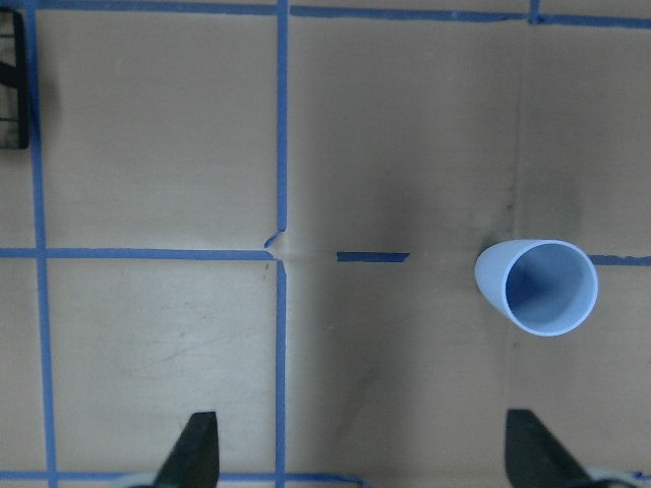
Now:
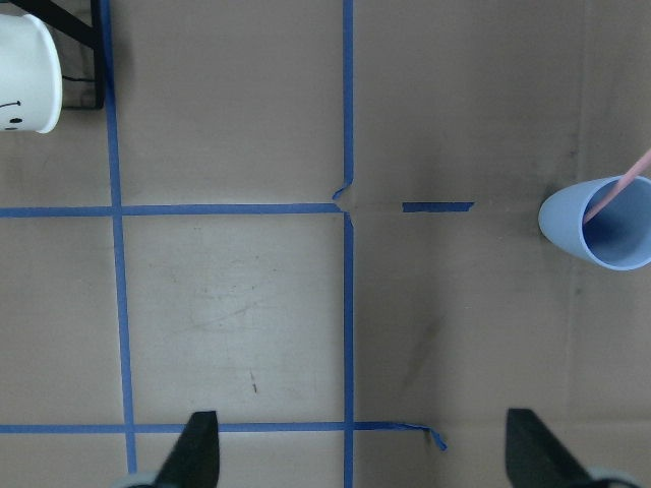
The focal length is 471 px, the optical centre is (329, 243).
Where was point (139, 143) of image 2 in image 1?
[66, 185]
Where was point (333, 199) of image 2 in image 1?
[265, 247]
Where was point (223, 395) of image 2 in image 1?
[150, 444]
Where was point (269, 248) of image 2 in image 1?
[199, 295]
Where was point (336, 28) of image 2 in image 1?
[271, 74]
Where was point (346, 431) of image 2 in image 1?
[277, 482]
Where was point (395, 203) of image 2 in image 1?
[329, 252]
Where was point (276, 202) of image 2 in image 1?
[207, 248]
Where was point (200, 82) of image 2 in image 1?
[130, 124]
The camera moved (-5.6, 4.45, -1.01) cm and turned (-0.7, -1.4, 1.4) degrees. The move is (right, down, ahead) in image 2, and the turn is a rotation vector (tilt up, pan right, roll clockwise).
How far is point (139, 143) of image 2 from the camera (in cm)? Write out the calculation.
Match in image 1: (66, 185)
Lens distortion: small
Without the rotation = (66, 185) rotated by (0.7, 1.4, -1.4) degrees = (79, 186)
Shift in x = 79 - 139 = -60 px
Pixels from centre = 79 - 329 = -250 px
Depth = (focal length · move right - pixels from centre · move ahead) / shift = (471 · (-5.6) - (-250) · (-1.01)) / (-60) = (-2637.6 - 252.5) / (-60) = -2890.1 / (-60) = 48.2 cm
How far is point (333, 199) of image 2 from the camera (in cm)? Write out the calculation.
Match in image 1: (265, 247)
Lens distortion: small
Without the rotation = (265, 247) rotated by (0.7, 1.4, -1.4) degrees = (277, 243)
Shift in x = 277 - 333 = -56 px
Pixels from centre = 277 - 329 = -52 px
Depth = (focal length · move right - pixels from centre · move ahead) / shift = (471 · (-5.6) - (-52) · (-1.01)) / (-56) = (-2637.6 - 52.52) / (-56) = -2690.12 / (-56) = 48.0 cm
